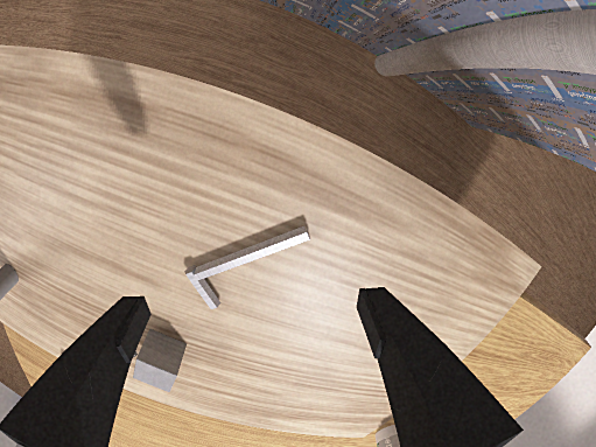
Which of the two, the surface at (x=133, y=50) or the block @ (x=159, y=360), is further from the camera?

the surface at (x=133, y=50)

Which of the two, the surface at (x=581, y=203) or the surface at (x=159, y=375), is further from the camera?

the surface at (x=581, y=203)

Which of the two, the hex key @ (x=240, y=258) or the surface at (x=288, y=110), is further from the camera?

the surface at (x=288, y=110)

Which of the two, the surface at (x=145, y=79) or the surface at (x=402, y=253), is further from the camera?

the surface at (x=402, y=253)

